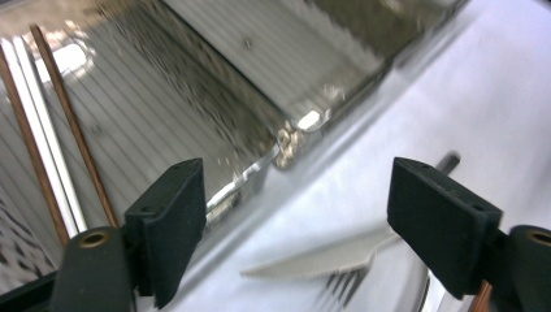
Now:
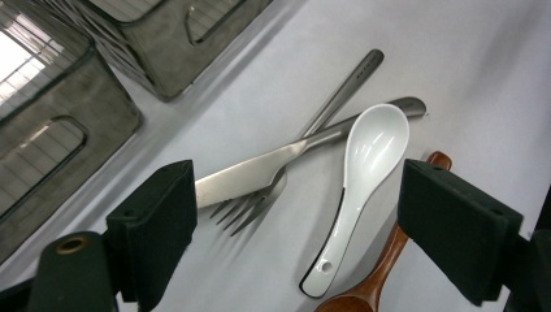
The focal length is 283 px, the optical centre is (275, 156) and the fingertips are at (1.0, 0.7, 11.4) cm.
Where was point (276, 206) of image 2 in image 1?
[365, 281]
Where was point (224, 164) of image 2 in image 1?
[326, 237]
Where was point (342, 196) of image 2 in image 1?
[428, 284]
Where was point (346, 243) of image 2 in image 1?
out of view
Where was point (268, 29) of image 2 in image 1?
[366, 118]
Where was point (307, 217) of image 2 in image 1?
[392, 296]
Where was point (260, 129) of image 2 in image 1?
[356, 208]
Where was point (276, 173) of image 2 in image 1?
[372, 251]
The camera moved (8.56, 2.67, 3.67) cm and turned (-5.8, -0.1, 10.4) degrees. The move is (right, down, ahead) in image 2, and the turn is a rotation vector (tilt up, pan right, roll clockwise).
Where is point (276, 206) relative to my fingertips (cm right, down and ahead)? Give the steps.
In image 1: (365, 281)
Lens distortion: small
Without the rotation = (365, 281) rotated by (5.8, 0.1, -10.4) degrees = (380, 231)
Disparity in x = 380 - 276 = 104 px
Pixels from centre = 380 - 275 = 105 px
Depth = (focal length * move right - pixels from centre * move ahead) / disparity = (283 * 8.56 - 105 * 3.67) / 104 = (2422.48 - 385.35) / 104 = 2037.13 / 104 = 19.6 cm
Right of the camera = (x - centre x) * depth / focal length = (276 - 275) * 19.6 / 283 = 0.1 cm
Down from the camera = (y - centre y) * depth / focal length = (206 - 156) * 19.6 / 283 = 3.5 cm
Offset = (right, down, depth) - fingertips = (0.1, 3.5, 19.6) - (1.0, 0.7, 11.4) = (-0.9, 2.8, 8.2) cm
Between the fingers? no
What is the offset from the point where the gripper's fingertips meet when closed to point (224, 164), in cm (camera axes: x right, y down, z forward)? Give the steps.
In image 1: (326, 237)
Lens distortion: small
Without the rotation = (326, 237) rotated by (5.8, 0.1, -10.4) degrees = (336, 197)
Disparity in x = 336 - 224 = 112 px
Pixels from centre = 336 - 275 = 61 px
Depth = (focal length * move right - pixels from centre * move ahead) / disparity = (283 * 8.56 - 61 * 3.67) / 112 = (2422.48 - 223.87) / 112 = 2198.61 / 112 = 19.6 cm
Right of the camera = (x - centre x) * depth / focal length = (224 - 275) * 19.6 / 283 = -3.5 cm
Down from the camera = (y - centre y) * depth / focal length = (164 - 156) * 19.6 / 283 = 0.6 cm
Offset = (right, down, depth) - fingertips = (-3.5, 0.6, 19.6) - (1.0, 0.7, 11.4) = (-4.5, -0.1, 8.2) cm
Between the fingers? no
